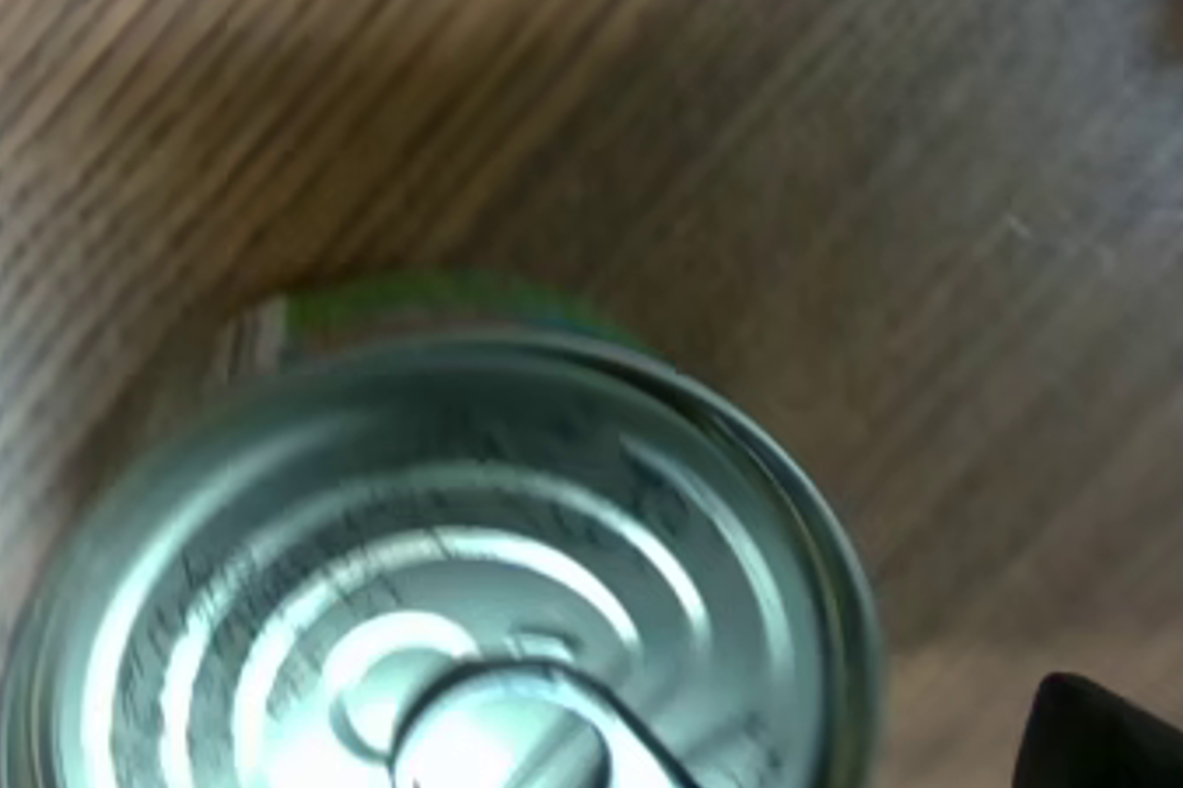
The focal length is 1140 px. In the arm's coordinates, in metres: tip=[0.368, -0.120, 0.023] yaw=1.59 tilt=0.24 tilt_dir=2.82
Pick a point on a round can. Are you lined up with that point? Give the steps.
Round can: at (439, 702)
Going straight down, the gripper lands at: (441, 727)
Offset right in the picture ≈ 0.000 m
Offset up in the picture ≈ 0.003 m
Picture right, in the arm's axes = (cos(yaw), sin(yaw)) = (cos(1.59), sin(1.59)) = (-0.019, 1.000)
Picture up, in the arm's axes = (-sin(yaw), cos(yaw)) = (-1.000, -0.019)
Move = offset right × picture right + offset up × picture up = 0.000 × (-0.019, 1.000) + 0.003 × (-1.000, -0.019) = (-0.003, 0.000) m
Goal = tip + move = (0.368, -0.120) + (-0.003, 0.000) = (0.365, -0.120) m
Distance to move = √((-0.003)² + 0.000²) = 0.003 m
Lined up (within 0.02 m)? 0.003 < 0.02, so yes
